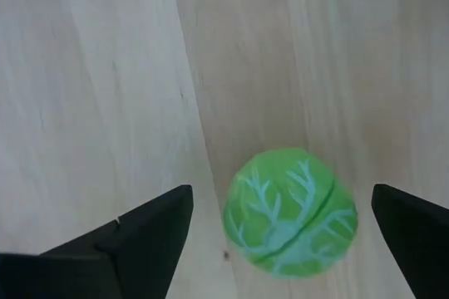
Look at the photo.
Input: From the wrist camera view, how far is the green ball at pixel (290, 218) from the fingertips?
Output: approx 20 mm
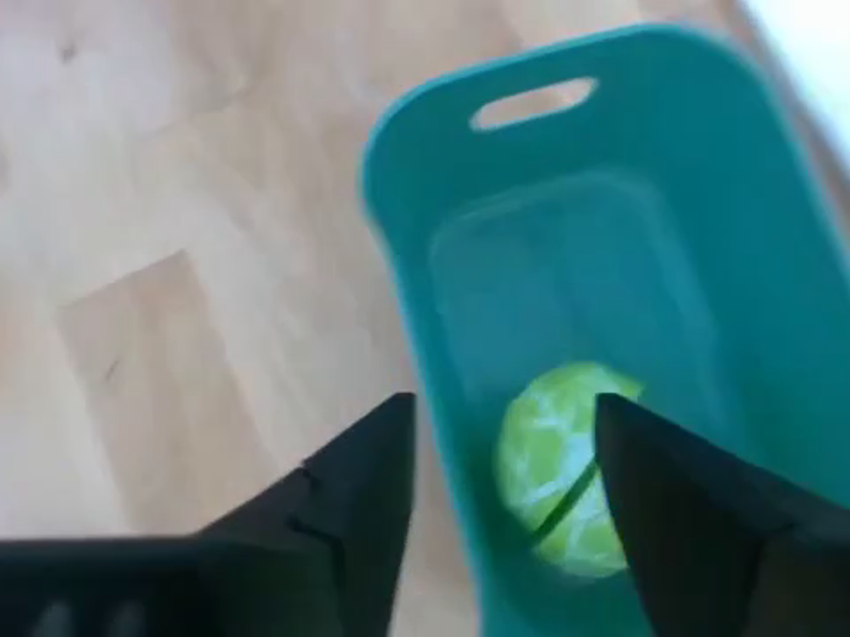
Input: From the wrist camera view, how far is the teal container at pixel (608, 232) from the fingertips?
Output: approx 101 mm
